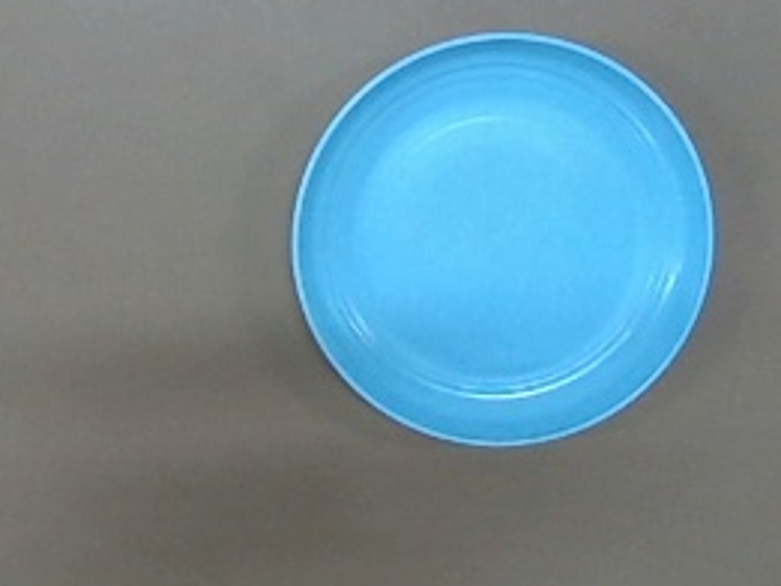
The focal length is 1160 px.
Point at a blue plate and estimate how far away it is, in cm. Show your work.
Position in the image: (501, 216)
Endpoints: (294, 239), (713, 239)
Apparent size = 713 - 294 = 419 px
Physical size ≈ 19.6 cm
Depth = focal length * physical size / apparent size = 1160 * 19.6 / 419 = 54.3 cm
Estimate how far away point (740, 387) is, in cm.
57.4
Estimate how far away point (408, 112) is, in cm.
55.6
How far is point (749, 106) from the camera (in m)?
0.558
